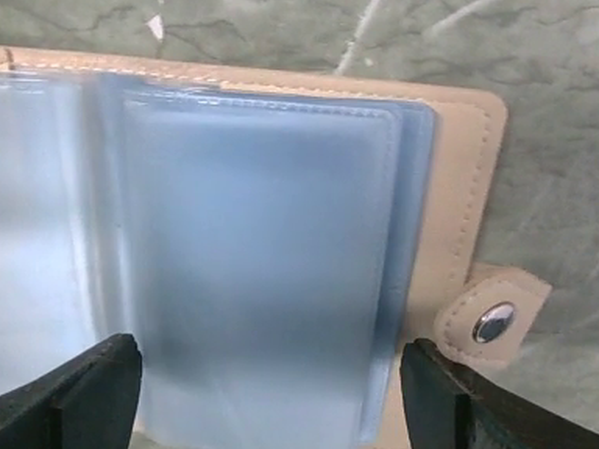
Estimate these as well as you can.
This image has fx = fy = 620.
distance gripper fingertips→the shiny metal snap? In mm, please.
53 millimetres

